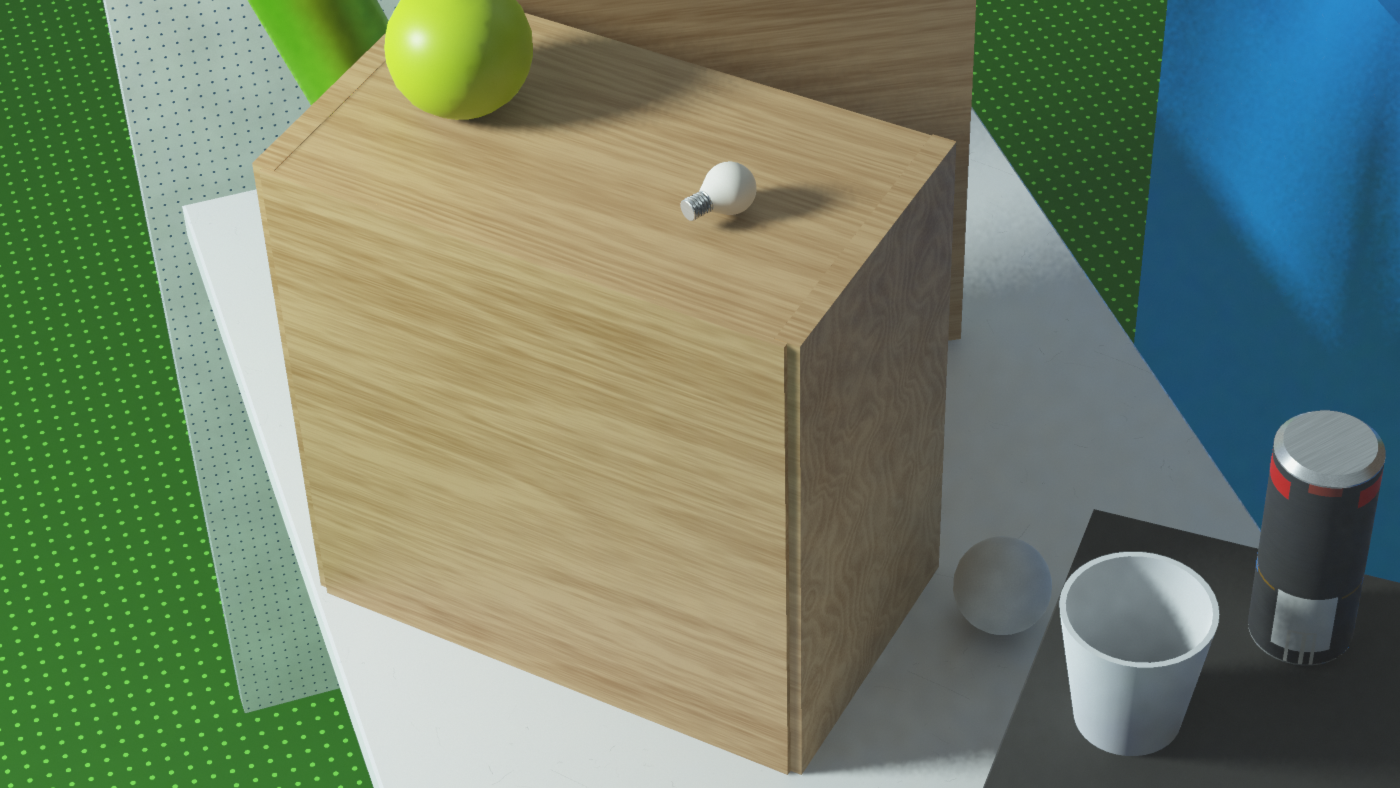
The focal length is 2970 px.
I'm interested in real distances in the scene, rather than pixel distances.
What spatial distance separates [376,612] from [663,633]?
211 millimetres

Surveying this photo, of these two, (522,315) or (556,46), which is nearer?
(522,315)

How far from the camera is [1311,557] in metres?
1.443

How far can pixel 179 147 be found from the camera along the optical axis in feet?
7.332

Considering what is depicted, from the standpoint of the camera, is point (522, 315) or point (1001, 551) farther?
point (1001, 551)

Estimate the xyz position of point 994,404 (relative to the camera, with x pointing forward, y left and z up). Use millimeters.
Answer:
(1861, -185, -7)

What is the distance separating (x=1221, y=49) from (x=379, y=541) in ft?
2.604

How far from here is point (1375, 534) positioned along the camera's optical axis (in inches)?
82.51

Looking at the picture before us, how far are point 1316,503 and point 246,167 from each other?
1.087 meters

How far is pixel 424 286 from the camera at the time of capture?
153.4 cm

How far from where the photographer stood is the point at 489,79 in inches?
60.18

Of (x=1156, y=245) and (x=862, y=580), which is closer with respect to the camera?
(x=862, y=580)

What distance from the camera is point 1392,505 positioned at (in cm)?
205.8

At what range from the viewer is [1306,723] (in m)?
1.472

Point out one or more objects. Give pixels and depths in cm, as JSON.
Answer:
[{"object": "can", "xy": [1315, 536], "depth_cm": 143.3}, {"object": "bulb", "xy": [722, 192], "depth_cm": 148.6}]

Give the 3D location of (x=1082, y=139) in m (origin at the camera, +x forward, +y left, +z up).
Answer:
(3.234, -0.417, 0.277)

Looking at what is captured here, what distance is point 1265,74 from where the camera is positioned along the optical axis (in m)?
2.088

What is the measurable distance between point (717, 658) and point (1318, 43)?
678mm
